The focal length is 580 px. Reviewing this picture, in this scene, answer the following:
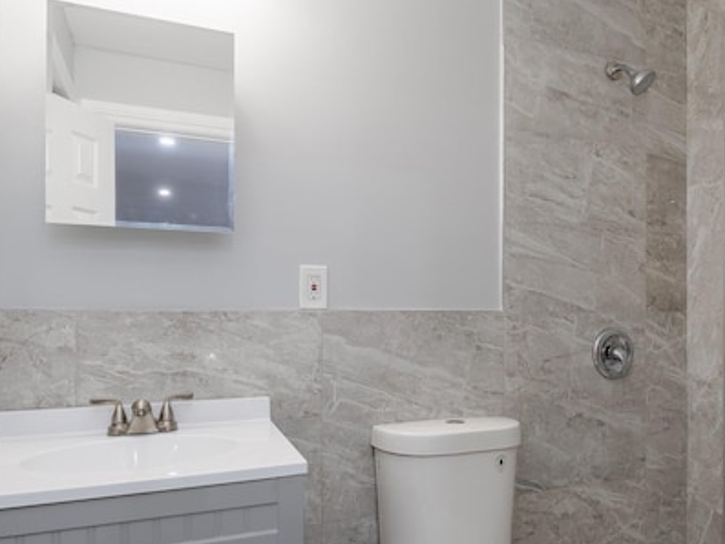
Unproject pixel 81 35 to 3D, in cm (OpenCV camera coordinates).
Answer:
(-67, -56, 149)

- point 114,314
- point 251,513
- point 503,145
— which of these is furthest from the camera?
point 503,145

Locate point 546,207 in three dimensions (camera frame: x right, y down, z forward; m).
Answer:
(0.61, -0.21, 1.87)

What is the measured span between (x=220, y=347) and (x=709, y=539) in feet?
5.95

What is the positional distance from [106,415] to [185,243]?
47cm

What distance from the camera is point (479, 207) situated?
181 centimetres

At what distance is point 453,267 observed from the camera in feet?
5.78

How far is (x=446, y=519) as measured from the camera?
57.4 inches

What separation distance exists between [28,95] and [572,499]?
192cm

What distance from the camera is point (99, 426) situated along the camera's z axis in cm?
143

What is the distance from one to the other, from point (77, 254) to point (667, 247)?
6.19 feet

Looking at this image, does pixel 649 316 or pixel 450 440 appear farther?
pixel 649 316

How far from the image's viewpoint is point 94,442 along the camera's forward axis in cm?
134

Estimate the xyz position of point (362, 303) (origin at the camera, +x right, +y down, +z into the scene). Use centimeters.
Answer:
(0, 9, 166)

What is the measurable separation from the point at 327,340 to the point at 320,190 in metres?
0.42

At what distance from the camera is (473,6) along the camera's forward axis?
6.07ft

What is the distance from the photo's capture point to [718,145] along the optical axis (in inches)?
78.2

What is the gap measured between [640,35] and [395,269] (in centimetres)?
126

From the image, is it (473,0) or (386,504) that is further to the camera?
(473,0)

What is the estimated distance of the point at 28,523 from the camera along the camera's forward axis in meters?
0.96

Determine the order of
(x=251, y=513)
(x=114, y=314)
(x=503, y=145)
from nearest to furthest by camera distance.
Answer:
(x=251, y=513) → (x=114, y=314) → (x=503, y=145)

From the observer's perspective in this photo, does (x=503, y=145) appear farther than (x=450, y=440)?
Yes

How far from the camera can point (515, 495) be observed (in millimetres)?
1743
